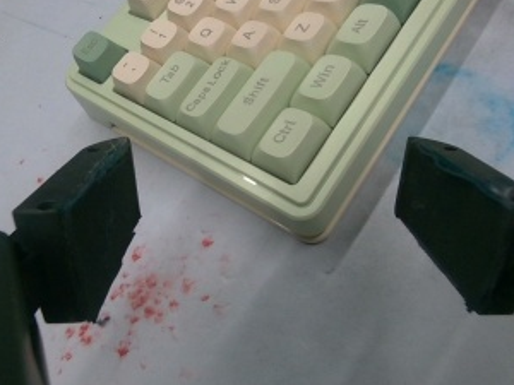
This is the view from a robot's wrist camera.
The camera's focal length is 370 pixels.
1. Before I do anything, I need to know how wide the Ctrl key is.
1.6 cm.
